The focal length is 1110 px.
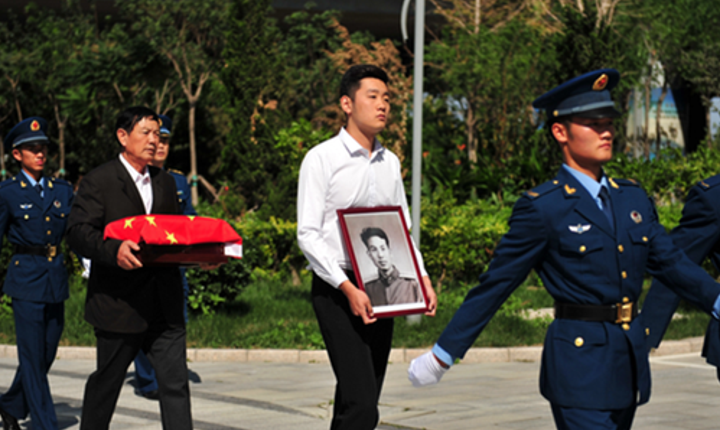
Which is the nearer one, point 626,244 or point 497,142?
point 626,244

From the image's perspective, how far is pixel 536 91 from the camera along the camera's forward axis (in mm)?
22900

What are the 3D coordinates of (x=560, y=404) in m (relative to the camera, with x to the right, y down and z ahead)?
(0.73, 0.69, 4.07)

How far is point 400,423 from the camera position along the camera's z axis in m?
8.11

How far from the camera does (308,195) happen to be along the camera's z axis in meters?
5.23

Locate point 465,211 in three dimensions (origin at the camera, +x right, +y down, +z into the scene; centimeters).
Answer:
(153, -5, 1624)

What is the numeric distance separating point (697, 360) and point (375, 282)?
756 centimetres

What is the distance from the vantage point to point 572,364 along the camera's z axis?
405 centimetres

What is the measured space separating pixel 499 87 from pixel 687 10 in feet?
34.7

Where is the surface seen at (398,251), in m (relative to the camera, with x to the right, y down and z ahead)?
(0.18, 0.17, 5.20)

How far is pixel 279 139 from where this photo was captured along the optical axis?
59.4 feet

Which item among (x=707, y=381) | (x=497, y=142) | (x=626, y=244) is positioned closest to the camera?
(x=626, y=244)

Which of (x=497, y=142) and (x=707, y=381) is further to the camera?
(x=497, y=142)

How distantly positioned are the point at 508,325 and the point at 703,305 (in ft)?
27.3

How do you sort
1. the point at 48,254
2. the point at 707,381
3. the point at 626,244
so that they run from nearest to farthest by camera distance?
1. the point at 626,244
2. the point at 48,254
3. the point at 707,381

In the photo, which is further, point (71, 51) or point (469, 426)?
point (71, 51)

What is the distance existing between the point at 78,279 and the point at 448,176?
7235mm

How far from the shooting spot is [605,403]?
13.2ft

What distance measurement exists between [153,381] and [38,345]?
2.26 m

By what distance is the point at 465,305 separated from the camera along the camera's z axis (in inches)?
164

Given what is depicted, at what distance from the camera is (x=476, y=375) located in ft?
34.8

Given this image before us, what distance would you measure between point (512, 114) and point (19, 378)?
15926 millimetres

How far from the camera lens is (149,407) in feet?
29.1
